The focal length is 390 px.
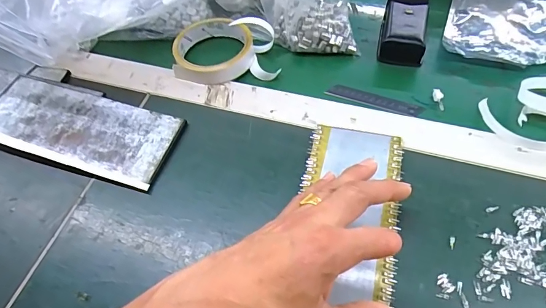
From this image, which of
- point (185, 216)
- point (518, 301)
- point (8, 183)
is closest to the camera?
point (518, 301)

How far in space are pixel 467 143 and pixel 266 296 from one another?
25.2cm

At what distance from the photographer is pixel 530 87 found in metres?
0.38

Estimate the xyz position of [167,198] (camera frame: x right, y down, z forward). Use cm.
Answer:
(-9.6, 4.1, 35.6)

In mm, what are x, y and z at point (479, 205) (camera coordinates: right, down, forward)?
(177, 44, 329)

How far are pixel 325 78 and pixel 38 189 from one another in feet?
1.03

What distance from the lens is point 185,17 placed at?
47.7 cm

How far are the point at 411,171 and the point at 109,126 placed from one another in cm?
29.9

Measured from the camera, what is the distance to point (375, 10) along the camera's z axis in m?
0.49

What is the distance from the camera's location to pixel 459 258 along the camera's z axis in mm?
306

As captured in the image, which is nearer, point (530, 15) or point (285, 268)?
point (285, 268)

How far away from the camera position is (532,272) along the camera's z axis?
29.5 cm

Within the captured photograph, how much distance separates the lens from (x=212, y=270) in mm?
231

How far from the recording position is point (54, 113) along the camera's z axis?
16.07 inches

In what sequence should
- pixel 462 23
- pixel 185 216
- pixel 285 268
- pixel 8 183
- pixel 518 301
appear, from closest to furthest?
pixel 285 268 → pixel 518 301 → pixel 185 216 → pixel 8 183 → pixel 462 23

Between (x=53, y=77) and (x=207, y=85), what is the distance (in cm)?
18.2

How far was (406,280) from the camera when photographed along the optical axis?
0.980 feet

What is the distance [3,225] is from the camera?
1.156ft

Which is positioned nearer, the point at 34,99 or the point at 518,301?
the point at 518,301

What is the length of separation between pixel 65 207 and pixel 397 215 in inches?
11.67

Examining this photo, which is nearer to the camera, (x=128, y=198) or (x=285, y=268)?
(x=285, y=268)

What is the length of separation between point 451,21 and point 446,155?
18.7 cm

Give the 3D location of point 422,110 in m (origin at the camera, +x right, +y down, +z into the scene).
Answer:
(0.155, -0.045, 0.397)
